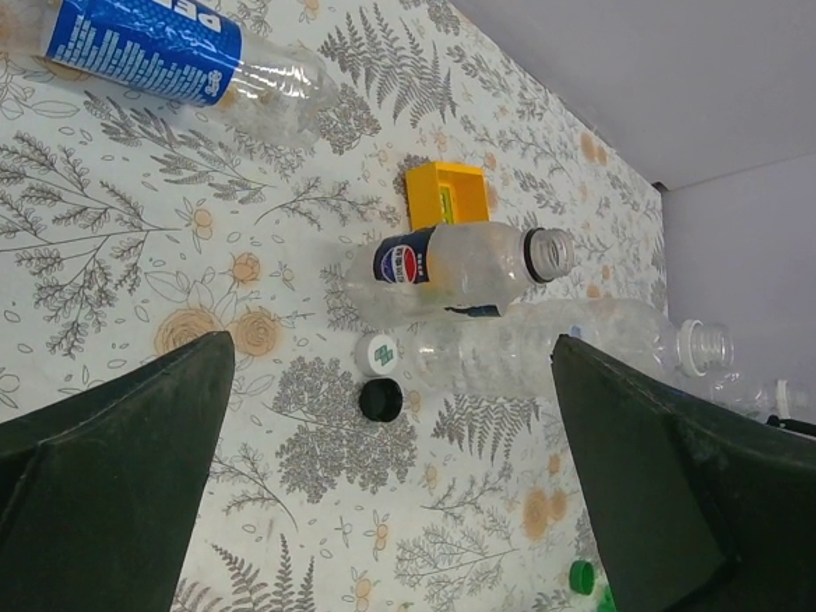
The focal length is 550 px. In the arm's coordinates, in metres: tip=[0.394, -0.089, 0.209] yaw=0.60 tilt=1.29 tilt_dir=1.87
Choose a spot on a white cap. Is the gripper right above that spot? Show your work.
White cap: pixel (376, 357)
Spot straight below the gripper: (128, 388)
Error right in the picture ≈ 0.155 m
Error up in the picture ≈ 0.032 m
Picture right, in the arm's axes = (cos(yaw), sin(yaw)) = (cos(0.60), sin(0.60)) = (0.825, 0.565)
Picture up, in the arm's axes = (-sin(yaw), cos(yaw)) = (-0.565, 0.825)
Move = error right × picture right + error up × picture up = 0.155 × (0.825, 0.565) + 0.032 × (-0.565, 0.825) = (0.110, 0.114) m
Target = tip + move = (0.394, -0.089) + (0.110, 0.114) = (0.504, 0.025) m
Distance to move = √(0.110² + 0.114²) = 0.158 m
Lined up (within 0.02 m)? 0.158 ≥ 0.02, so no
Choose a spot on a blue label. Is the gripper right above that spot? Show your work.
Blue label: pixel (127, 28)
Spot straight below the gripper: (128, 388)
Error right in the picture ≈ -0.046 m
Error up in the picture ≈ 0.150 m
Picture right, in the arm's axes = (cos(yaw), sin(yaw)) = (cos(0.60), sin(0.60)) = (0.825, 0.565)
Picture up, in the arm's axes = (-sin(yaw), cos(yaw)) = (-0.565, 0.825)
Move = error right × picture right + error up × picture up = -0.046 × (0.825, 0.565) + 0.150 × (-0.565, 0.825) = (-0.123, 0.098) m
Target = tip + move = (0.394, -0.089) + (-0.123, 0.098) = (0.271, 0.009) m
Distance to move = √((-0.123)² + 0.098²) = 0.157 m
Lined up (within 0.02 m)? 0.157 ≥ 0.02, so no
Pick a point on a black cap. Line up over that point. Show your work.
Black cap: pixel (379, 396)
Spot straight below the gripper: (128, 388)
Error right in the picture ≈ 0.166 m
Error up in the picture ≈ 0.007 m
Picture right, in the arm's axes = (cos(yaw), sin(yaw)) = (cos(0.60), sin(0.60)) = (0.825, 0.565)
Picture up, in the arm's axes = (-sin(yaw), cos(yaw)) = (-0.565, 0.825)
Move = error right × picture right + error up × picture up = 0.166 × (0.825, 0.565) + 0.007 × (-0.565, 0.825) = (0.133, 0.100) m
Target = tip + move = (0.394, -0.089) + (0.133, 0.100) = (0.527, 0.011) m
Distance to move = √(0.133² + 0.100²) = 0.166 m
Already lined up (within 0.02 m)? 0.166 ≥ 0.02, so no
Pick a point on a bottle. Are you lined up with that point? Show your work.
Bottle: pixel (463, 270)
Spot straight below the gripper: (128, 388)
Error right in the picture ≈ 0.128 m
Error up in the picture ≈ 0.068 m
Picture right, in the arm's axes = (cos(yaw), sin(yaw)) = (cos(0.60), sin(0.60)) = (0.825, 0.565)
Picture up, in the arm's axes = (-sin(yaw), cos(yaw)) = (-0.565, 0.825)
Move = error right × picture right + error up × picture up = 0.128 × (0.825, 0.565) + 0.068 × (-0.565, 0.825) = (0.067, 0.128) m
Target = tip + move = (0.394, -0.089) + (0.067, 0.128) = (0.461, 0.039) m
Distance to move = √(0.067² + 0.128²) = 0.144 m
Lined up (within 0.02 m)? 0.144 ≥ 0.02, so no
